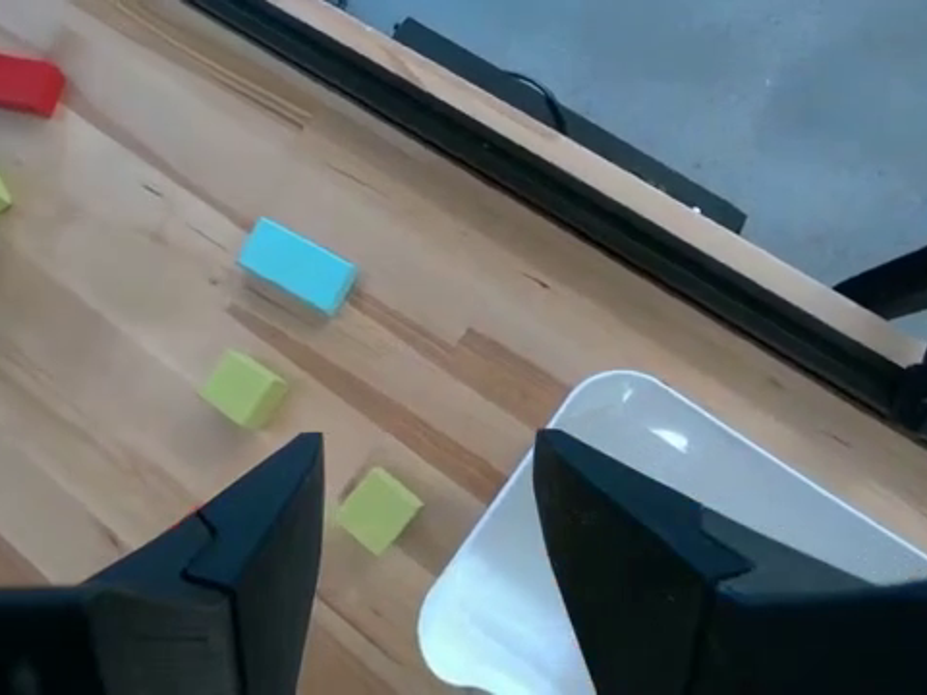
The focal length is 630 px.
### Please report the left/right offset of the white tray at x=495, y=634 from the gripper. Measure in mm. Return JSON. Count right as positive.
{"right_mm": 48}

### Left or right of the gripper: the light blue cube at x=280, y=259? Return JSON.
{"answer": "left"}

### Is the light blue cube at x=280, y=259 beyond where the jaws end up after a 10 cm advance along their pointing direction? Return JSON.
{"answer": true}

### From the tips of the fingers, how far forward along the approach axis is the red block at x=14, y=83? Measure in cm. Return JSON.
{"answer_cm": 33.2}

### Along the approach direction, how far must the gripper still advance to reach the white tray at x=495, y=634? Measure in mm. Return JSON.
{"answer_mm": 145}

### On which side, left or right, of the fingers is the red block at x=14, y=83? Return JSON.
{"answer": "left"}

